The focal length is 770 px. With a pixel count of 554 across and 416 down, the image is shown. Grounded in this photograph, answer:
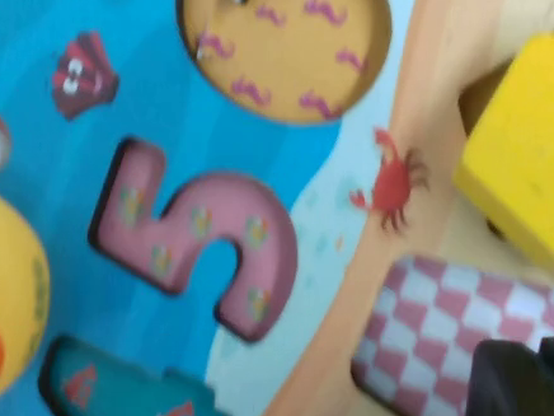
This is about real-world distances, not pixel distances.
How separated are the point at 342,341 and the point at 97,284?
41mm

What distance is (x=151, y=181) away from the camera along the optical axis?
12.3cm

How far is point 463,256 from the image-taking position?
4.49 inches

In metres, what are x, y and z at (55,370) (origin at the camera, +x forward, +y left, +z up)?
(0.131, 0.038, -0.028)

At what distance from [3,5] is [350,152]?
62mm

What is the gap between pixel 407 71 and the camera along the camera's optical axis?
0.371 feet

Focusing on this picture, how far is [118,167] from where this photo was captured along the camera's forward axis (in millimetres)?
124

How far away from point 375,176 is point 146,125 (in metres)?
0.037

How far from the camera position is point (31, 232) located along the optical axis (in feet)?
0.396

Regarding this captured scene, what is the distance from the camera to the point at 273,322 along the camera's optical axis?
0.396ft

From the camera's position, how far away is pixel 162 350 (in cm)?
12.4

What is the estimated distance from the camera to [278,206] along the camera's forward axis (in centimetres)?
11.8

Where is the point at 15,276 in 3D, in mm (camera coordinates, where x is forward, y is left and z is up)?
(112, 38, -10)

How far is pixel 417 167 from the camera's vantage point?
114mm

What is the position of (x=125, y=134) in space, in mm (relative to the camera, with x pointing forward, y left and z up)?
(122, 24, 12)

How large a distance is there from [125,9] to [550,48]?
63mm

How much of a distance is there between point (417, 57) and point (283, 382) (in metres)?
0.053

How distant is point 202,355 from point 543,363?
0.164 feet
